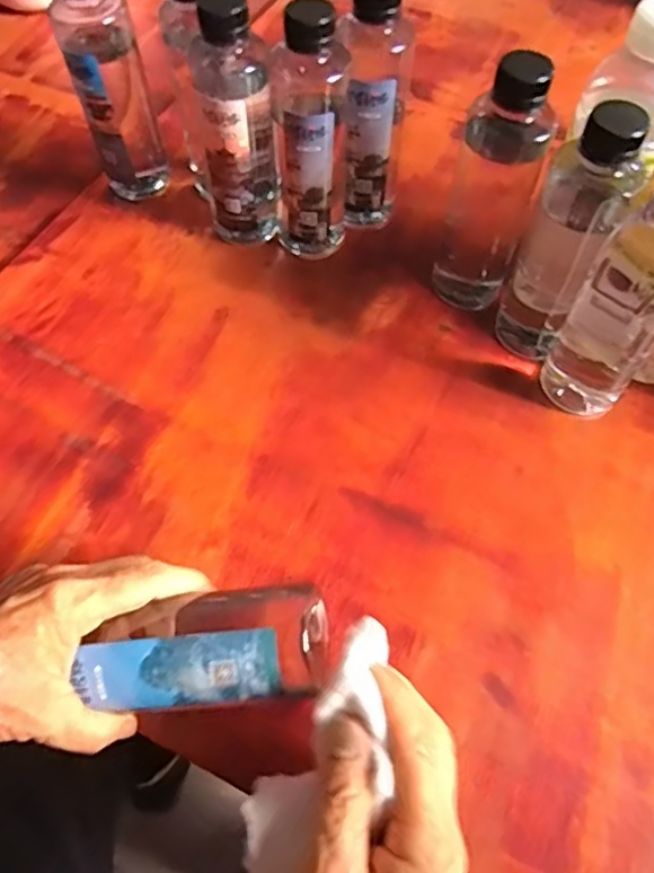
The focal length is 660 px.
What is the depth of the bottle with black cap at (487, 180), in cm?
44.2
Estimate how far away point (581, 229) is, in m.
0.40
